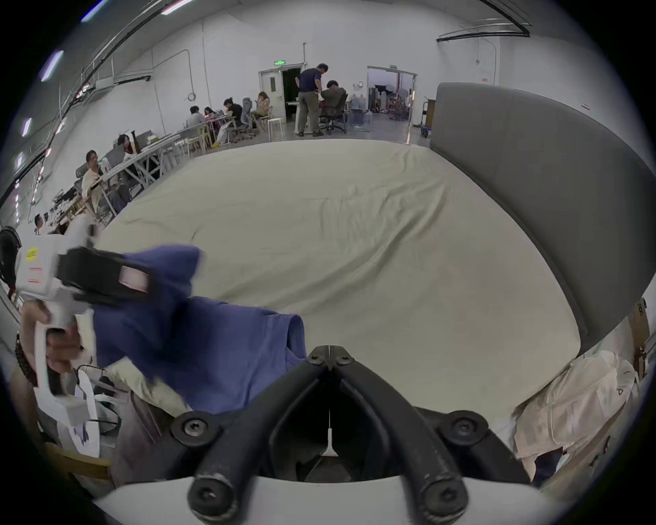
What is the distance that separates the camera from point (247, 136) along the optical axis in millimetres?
3843

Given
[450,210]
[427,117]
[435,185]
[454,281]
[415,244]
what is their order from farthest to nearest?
1. [427,117]
2. [435,185]
3. [450,210]
4. [415,244]
5. [454,281]

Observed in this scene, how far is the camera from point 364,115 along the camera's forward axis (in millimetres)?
4596

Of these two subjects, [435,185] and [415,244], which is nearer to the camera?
[415,244]

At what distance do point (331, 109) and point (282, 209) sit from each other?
400.8 cm

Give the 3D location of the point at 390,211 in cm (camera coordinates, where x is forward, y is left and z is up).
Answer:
(49.6, -17.0, 13.8)

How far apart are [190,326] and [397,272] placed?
38.4 centimetres

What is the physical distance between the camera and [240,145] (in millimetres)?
3465

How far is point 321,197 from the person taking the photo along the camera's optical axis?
551 millimetres

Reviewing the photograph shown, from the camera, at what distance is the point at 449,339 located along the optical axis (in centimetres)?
25.3

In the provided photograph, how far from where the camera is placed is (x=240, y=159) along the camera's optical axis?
934mm

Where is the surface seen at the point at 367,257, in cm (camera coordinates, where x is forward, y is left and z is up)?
(37.9, -7.9, 1.0)

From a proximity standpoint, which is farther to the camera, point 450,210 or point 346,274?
point 450,210

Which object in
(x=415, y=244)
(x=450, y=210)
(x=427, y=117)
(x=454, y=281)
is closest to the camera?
(x=454, y=281)

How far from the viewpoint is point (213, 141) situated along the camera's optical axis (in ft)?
12.44

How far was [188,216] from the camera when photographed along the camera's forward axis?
0.53m

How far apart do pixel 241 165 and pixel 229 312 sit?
2.748ft

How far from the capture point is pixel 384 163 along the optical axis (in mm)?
780

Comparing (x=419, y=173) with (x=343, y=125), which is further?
(x=343, y=125)

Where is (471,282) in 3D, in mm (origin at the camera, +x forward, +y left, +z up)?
(325, -293, -40)

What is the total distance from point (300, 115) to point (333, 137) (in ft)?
3.05

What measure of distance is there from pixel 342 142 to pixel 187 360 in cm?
130.0

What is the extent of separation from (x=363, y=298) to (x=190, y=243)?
0.45 metres
